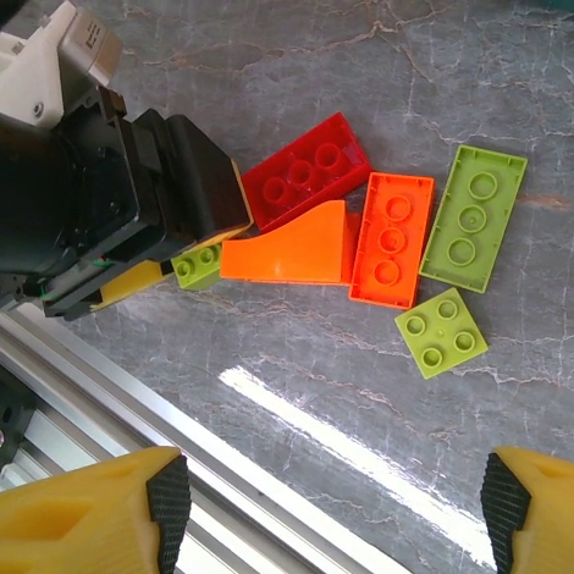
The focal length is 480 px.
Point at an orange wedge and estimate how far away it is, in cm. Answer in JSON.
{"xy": [292, 250], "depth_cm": 22.8}
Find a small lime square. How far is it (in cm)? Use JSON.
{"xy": [441, 331], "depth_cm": 21.6}
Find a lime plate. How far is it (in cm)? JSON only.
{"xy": [473, 217], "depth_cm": 22.3}
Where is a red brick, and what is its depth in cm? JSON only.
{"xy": [304, 171], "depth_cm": 24.2}
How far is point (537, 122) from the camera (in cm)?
22.5
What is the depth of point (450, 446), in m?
0.230
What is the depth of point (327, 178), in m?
0.240
